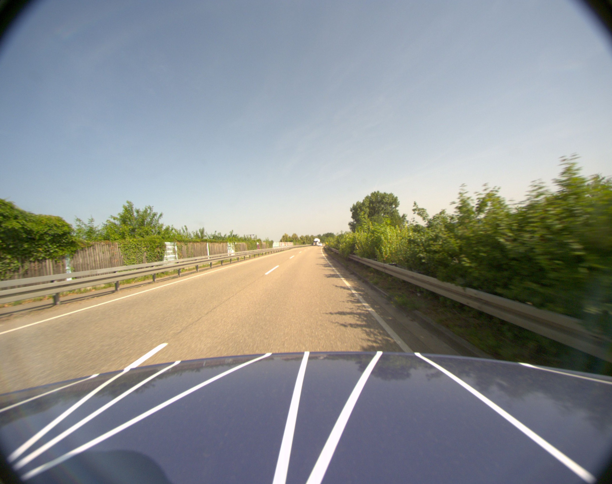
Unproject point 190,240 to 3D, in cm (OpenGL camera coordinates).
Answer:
(-1004, 32, -1849)

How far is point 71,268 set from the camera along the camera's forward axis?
9230 mm

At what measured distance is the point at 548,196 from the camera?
2644 millimetres

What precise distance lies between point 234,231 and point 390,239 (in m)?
28.8

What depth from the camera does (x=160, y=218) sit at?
15.9m

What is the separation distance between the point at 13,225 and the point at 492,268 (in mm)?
12443

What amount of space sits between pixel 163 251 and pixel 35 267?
22.4ft

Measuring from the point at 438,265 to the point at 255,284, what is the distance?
686 cm

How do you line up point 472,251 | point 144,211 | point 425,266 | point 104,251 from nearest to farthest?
point 472,251
point 425,266
point 104,251
point 144,211

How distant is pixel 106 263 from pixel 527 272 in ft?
49.6

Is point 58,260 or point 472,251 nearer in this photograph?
point 472,251

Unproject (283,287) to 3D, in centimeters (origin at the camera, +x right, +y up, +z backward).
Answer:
(-91, -163, -813)

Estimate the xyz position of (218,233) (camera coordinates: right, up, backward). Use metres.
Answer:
(-12.04, 1.47, -29.26)

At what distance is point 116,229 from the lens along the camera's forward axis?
46.8ft

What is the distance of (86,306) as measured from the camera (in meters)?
6.52

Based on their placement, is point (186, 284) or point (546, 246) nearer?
point (546, 246)

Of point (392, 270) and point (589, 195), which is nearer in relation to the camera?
point (589, 195)

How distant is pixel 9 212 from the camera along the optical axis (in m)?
6.83

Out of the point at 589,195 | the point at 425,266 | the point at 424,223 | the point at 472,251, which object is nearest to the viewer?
the point at 589,195

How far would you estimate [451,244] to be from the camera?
4.56 metres

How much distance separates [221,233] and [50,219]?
64.0 feet

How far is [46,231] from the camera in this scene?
797cm

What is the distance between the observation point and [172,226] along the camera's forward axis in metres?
17.0
